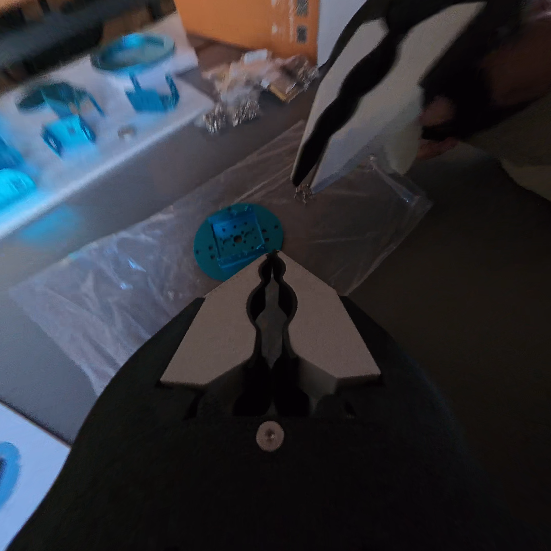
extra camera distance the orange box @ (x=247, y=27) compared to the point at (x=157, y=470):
28.0 centimeters
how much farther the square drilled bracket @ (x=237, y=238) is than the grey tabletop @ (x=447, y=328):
4.9 centimeters
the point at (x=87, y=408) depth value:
15.9 centimeters
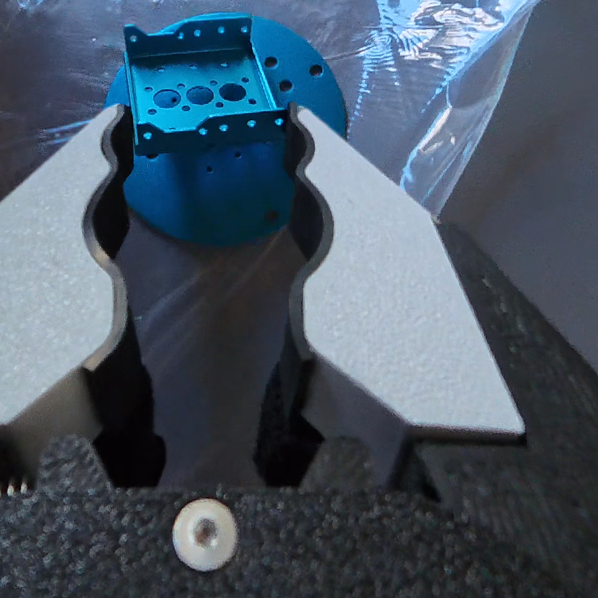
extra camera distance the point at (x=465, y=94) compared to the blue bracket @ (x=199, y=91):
3.0 centimeters
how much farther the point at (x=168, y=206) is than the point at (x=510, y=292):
7.4 centimeters
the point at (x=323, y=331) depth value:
7.9 centimeters
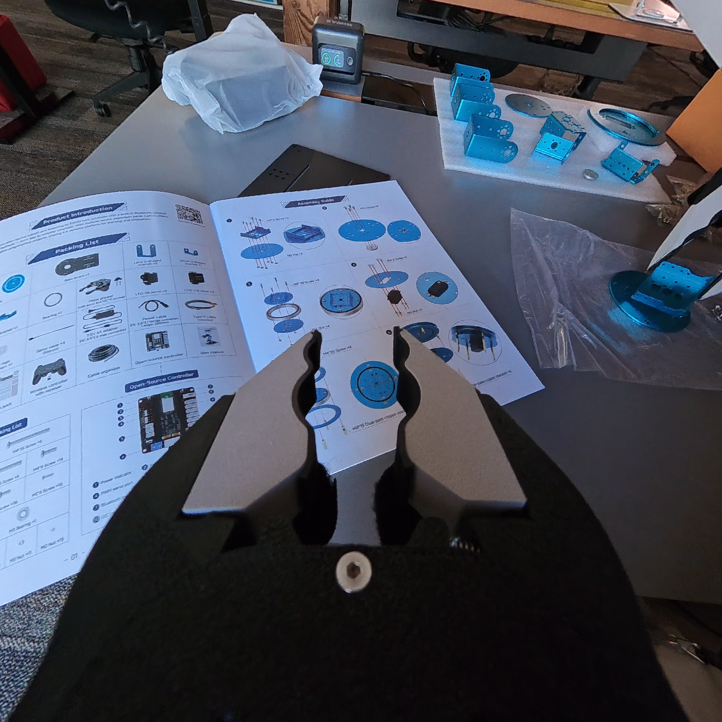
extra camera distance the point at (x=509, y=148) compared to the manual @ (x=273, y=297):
13.7 centimeters
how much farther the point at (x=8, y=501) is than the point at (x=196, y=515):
9.6 centimeters
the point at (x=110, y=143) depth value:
33.9 centimeters
